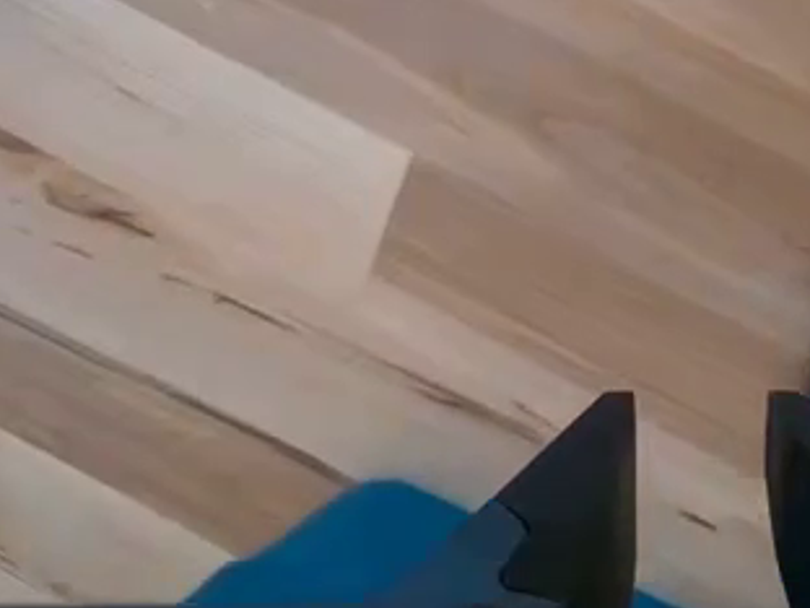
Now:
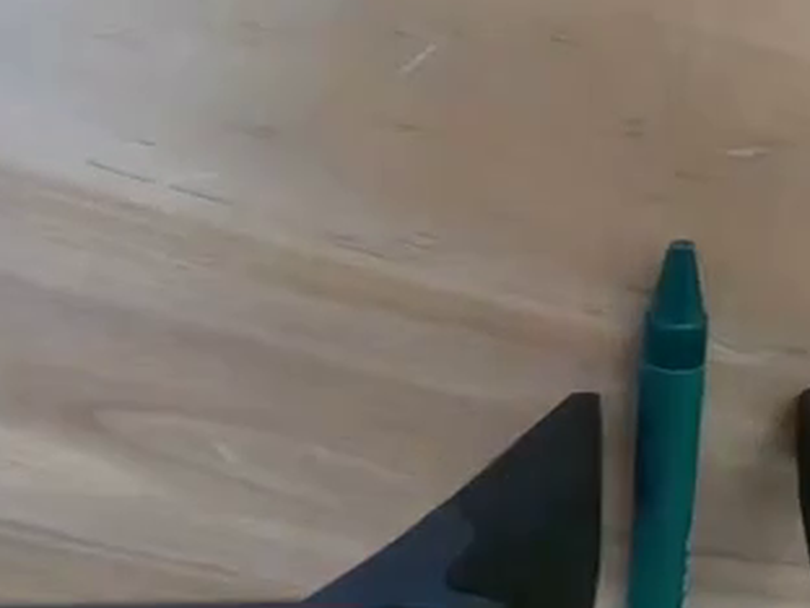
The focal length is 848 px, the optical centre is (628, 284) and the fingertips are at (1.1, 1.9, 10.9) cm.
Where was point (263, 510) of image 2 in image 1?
[623, 203]
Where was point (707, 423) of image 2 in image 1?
out of view
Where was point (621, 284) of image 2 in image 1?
out of view
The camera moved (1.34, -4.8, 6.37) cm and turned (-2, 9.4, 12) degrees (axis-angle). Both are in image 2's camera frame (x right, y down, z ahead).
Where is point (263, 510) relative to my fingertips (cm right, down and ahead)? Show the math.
In image 1: (623, 203)
Lens distortion: small
With the camera's turn undone = (623, 203) rotated by (2, -9.4, -12) degrees = (463, 189)
Parallax in y = 189 - 510 = -321 px
Pixels from centre = 189 - 284 = -95 px
Depth = (focal length × move down - pixels from centre × move ahead) / parallax = (848 × (-4.8) - (-95) × 6.37) / (-321) = (-4070.4 - (-605.15)) / (-321) = -3465.25 / (-321) = 10.8 cm
Right of the camera = (x - centre x) × depth / focal length = (263 - 628) × 10.8 / 848 = -4.6 cm
Down from the camera = (y - centre y) × depth / focal length = (510 - 284) × 10.8 / 848 = 2.9 cm
From the fingertips = (right, down, depth) - fingertips = (-4.6, 2.9, 10.8) - (1.1, 1.9, 10.9) = (-5.7, 1.0, -0.1) cm
Between the fingers? no
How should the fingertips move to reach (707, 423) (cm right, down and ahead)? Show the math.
In image 1: out of view, so can't triangulate
Estimated depth ≈ 10.4 cm
Right of the camera = (x - centre x) × depth / focal length = (707 - 628) × 10.4 / 848 = 1.0 cm
Down from the camera = (y - centre y) × depth / focal length = (423 - 284) × 10.4 / 848 = 1.7 cm
From the fingertips = (right, down, depth) - fingertips = (1.0, 1.7, 10.4) - (1.1, 1.9, 10.9) = (-0.1, -0.2, -0.5) cm
Between the fingers? yes
